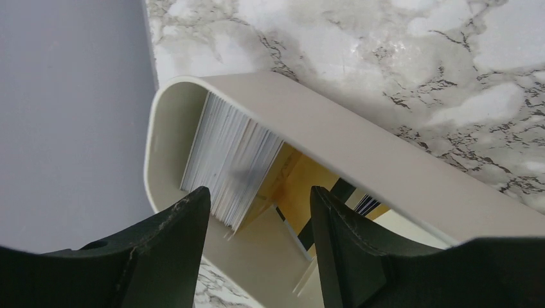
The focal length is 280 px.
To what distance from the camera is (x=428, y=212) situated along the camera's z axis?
103 millimetres

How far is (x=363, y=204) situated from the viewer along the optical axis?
16.8cm

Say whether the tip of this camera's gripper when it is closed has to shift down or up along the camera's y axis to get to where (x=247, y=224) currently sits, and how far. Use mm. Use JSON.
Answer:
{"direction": "down", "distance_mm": 26}

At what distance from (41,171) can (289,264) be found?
0.21 metres

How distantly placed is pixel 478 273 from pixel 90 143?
0.30 meters

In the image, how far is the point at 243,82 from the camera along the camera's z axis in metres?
0.15

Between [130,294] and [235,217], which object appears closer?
[130,294]

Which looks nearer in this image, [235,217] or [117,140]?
[235,217]

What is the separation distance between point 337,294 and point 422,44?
13.1 centimetres

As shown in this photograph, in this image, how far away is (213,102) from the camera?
158 millimetres

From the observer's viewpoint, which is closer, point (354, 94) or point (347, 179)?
point (347, 179)

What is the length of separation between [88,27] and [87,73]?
0.04m

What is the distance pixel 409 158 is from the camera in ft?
0.46

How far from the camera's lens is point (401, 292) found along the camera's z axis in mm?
55

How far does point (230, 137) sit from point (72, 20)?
0.19m

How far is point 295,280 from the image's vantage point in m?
0.17

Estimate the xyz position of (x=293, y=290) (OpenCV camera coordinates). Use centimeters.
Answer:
(1.1, 8.2, 17.0)

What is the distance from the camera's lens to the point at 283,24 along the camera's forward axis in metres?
0.18

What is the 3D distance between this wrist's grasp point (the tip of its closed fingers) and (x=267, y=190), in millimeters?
30

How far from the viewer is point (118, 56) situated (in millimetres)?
263

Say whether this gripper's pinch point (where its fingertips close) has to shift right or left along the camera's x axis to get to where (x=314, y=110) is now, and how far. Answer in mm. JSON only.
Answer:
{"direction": "right", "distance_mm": 28}

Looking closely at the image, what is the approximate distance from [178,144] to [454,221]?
0.491ft

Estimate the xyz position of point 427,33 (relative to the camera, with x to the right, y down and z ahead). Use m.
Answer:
(0.078, -0.064, 0.142)

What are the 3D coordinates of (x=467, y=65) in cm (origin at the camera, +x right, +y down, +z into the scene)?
(9.7, -4.6, 13.8)

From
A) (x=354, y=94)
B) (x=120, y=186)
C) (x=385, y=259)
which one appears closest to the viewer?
(x=385, y=259)

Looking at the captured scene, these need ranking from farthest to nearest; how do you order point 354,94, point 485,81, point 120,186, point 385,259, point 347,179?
point 120,186 > point 354,94 > point 485,81 > point 347,179 > point 385,259

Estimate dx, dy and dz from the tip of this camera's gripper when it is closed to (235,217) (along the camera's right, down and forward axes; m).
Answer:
(-0.018, 0.020, 0.028)
